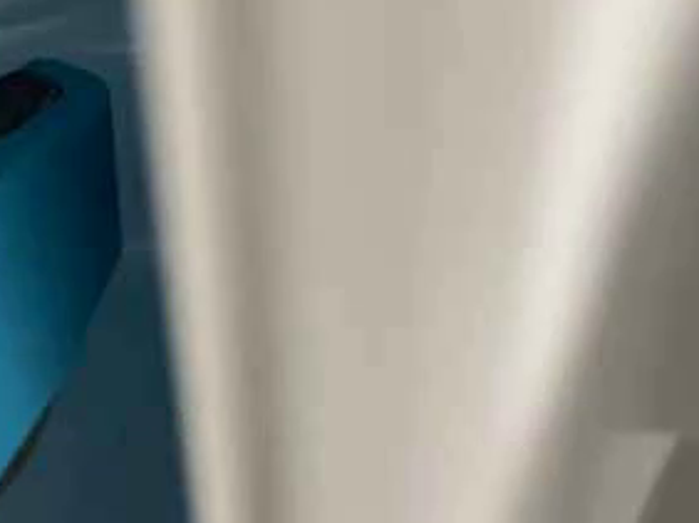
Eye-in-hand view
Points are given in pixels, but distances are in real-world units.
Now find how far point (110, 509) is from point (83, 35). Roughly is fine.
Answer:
110 millimeters
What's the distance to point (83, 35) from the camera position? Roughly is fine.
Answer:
251 millimeters
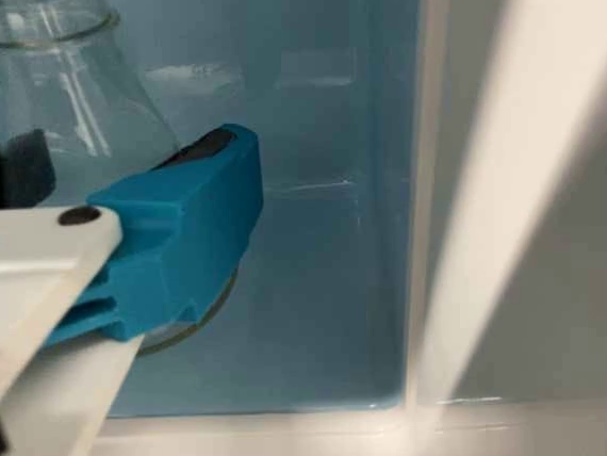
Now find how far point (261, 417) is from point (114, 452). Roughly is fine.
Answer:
48 millimeters
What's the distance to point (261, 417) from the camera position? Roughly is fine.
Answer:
154 millimeters
